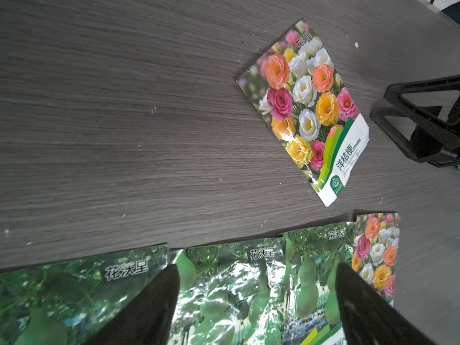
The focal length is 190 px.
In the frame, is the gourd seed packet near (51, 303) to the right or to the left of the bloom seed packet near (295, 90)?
left
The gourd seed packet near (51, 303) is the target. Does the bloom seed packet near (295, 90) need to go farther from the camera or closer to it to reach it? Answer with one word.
closer
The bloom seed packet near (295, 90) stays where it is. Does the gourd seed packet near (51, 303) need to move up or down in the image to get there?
up
